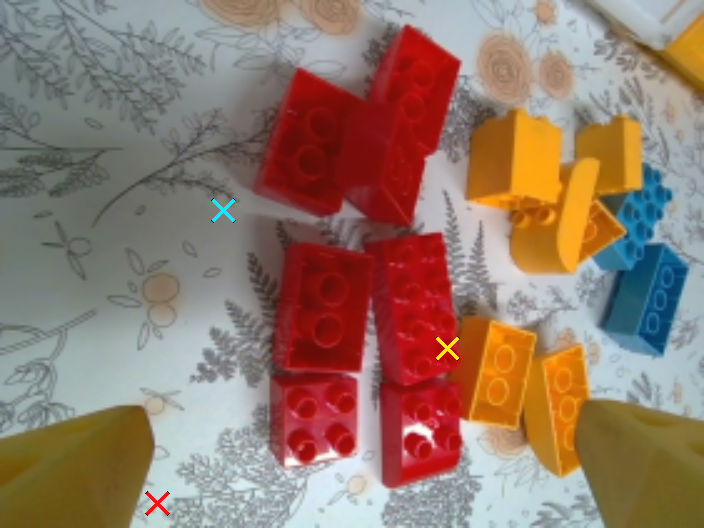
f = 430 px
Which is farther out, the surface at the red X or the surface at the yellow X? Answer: The surface at the yellow X.
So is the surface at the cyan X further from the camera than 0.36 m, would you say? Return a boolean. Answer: False
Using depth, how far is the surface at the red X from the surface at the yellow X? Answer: 0.130 m.
